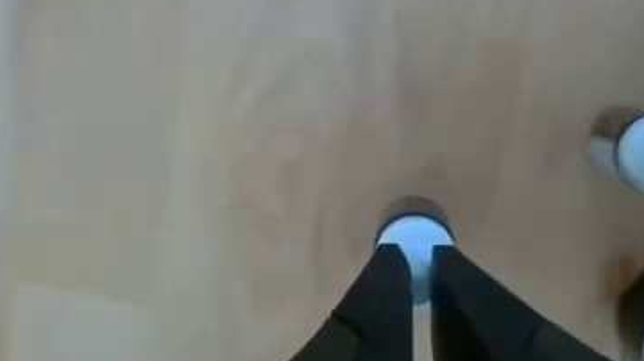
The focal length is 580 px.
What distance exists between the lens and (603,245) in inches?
6.21

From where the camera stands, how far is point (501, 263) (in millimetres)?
164

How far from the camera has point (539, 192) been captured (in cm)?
15.8

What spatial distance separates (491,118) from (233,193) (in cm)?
7.7

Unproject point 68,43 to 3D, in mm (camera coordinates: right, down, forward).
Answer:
(-73, -40, 172)

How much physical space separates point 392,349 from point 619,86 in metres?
0.117

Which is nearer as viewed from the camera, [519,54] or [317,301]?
[519,54]

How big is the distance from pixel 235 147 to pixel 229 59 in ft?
0.082

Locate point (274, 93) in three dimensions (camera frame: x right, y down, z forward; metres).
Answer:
(-0.013, -0.025, 0.165)

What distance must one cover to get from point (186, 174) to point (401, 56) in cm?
7.1

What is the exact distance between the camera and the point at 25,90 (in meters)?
0.177

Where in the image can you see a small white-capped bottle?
[412,235]

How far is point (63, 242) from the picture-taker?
0.609ft

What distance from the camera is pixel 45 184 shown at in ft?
0.599

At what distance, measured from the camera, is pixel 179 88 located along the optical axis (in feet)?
0.556

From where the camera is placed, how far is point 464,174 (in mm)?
160

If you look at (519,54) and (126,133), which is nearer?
(519,54)
